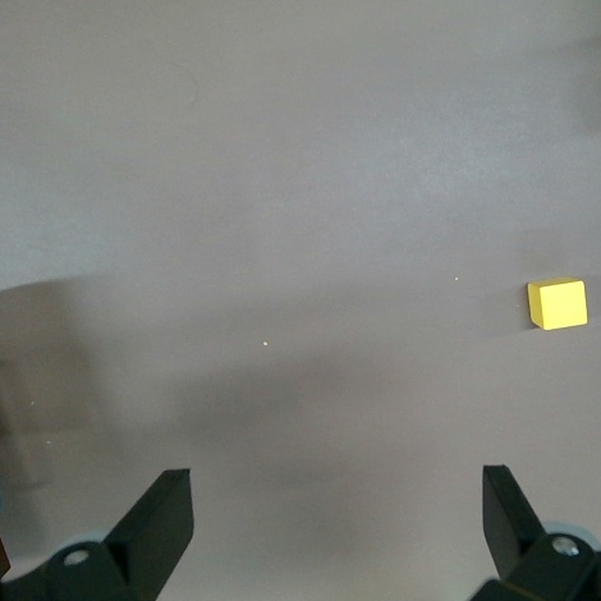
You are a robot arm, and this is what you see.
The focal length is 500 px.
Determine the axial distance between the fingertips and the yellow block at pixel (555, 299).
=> 39 centimeters.
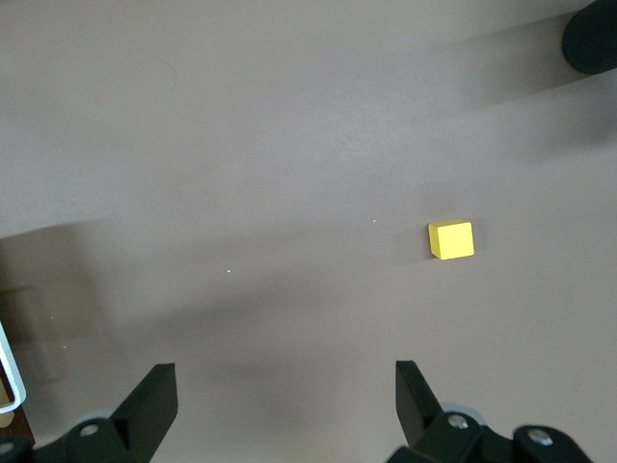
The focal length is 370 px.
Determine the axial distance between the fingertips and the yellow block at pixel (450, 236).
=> 38 centimeters.
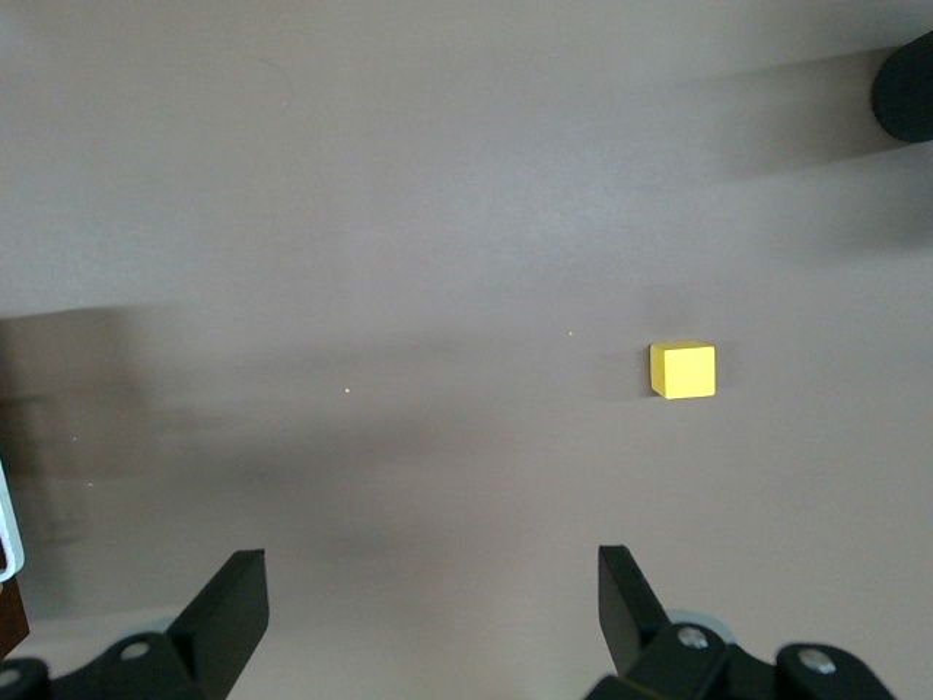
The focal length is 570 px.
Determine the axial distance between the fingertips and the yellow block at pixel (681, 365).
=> 39 centimeters.
